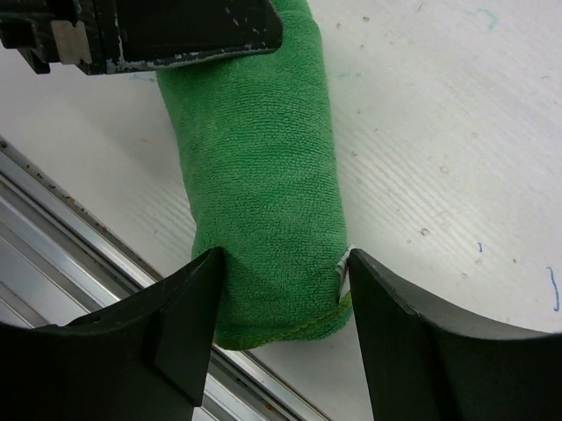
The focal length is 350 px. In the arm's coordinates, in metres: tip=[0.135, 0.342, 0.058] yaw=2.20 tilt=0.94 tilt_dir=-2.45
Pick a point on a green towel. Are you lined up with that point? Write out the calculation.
Green towel: at (250, 116)
Where the gripper would land if it went straight down: (284, 257)
Gap right in the image: about -0.013 m
Gap up in the image: about 0.057 m
Image right, in the arm's axes = (cos(yaw), sin(yaw)) = (cos(2.20), sin(2.20)) = (-0.589, 0.808)
Image up, in the arm's axes = (-sin(yaw), cos(yaw)) = (-0.808, -0.589)
Move = gap right * image right + gap up * image up = -0.013 * (-0.589, 0.808) + 0.057 * (-0.808, -0.589) = (-0.038, -0.044) m
New position = tip + move = (0.135, 0.342) + (-0.038, -0.044) = (0.097, 0.298) m
Length of the move = sqrt((-0.038)^2 + (-0.044)^2) = 0.058 m
Lined up (within 0.02 m)? 0.058 >= 0.02, so no
